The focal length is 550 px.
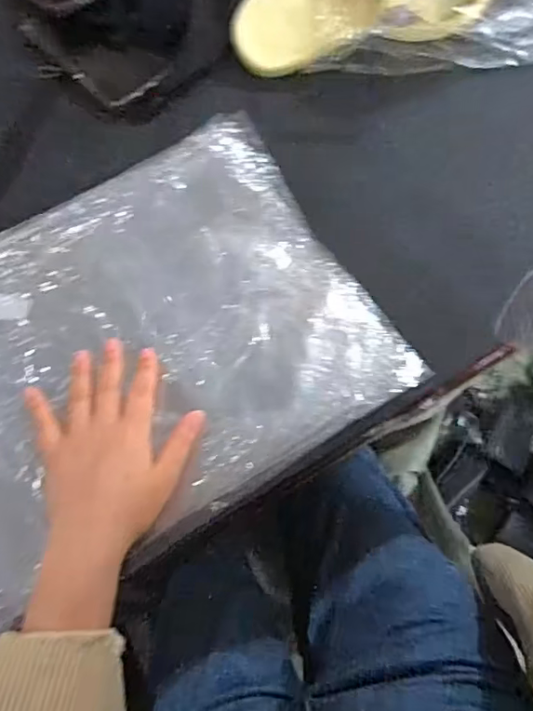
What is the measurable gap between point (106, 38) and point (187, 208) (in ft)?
0.867

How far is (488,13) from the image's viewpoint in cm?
57.6

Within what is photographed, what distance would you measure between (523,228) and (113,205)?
1.288ft

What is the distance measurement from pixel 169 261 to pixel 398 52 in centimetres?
34.2

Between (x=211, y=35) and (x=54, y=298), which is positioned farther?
(x=211, y=35)

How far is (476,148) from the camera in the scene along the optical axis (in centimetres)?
52.6

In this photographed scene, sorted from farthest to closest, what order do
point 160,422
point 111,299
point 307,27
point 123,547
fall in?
point 307,27
point 111,299
point 160,422
point 123,547

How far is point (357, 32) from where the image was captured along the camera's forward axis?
54.7cm

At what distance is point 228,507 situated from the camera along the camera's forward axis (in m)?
0.415

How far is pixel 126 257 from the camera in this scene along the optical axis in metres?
0.481

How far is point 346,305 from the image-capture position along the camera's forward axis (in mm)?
466

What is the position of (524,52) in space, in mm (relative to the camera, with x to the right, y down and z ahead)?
(275, -324, 578)

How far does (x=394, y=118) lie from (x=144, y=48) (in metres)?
0.280

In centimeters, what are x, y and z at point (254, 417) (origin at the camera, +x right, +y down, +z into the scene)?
(-1.0, 4.9, 43.8)

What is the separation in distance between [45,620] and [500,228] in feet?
1.671

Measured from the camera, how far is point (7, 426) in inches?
17.14

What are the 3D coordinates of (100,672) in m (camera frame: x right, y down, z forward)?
(-0.107, 0.204, 0.360)

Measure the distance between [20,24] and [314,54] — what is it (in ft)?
1.144

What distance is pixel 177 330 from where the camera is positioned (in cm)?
46.9

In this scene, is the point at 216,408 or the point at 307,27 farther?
the point at 307,27

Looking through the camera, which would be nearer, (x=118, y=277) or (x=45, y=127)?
(x=118, y=277)

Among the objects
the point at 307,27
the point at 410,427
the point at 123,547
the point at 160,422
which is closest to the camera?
the point at 123,547

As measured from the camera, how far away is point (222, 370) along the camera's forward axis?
0.453 meters
